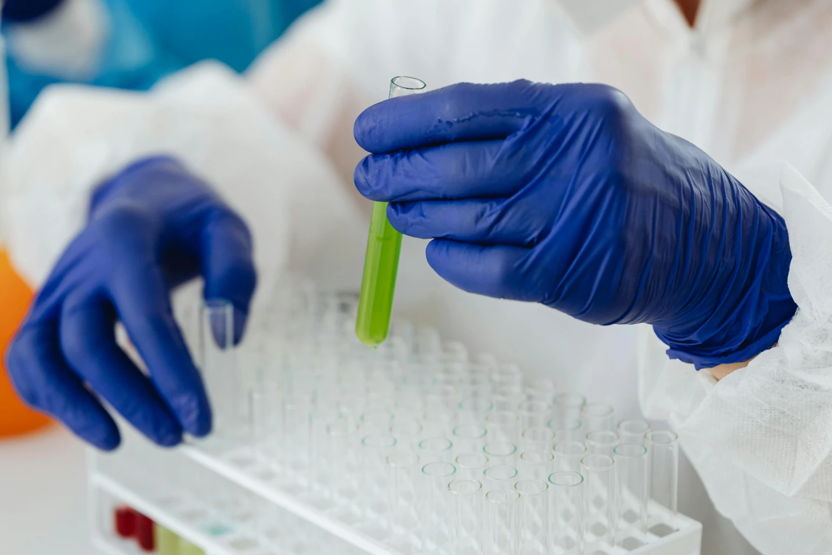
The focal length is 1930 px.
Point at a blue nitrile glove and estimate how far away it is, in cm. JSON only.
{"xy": [580, 213], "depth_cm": 66.0}
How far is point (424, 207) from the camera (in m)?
0.691
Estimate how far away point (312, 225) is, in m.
1.058
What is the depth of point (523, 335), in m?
0.944
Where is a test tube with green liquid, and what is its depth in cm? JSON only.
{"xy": [381, 256], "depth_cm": 71.2}
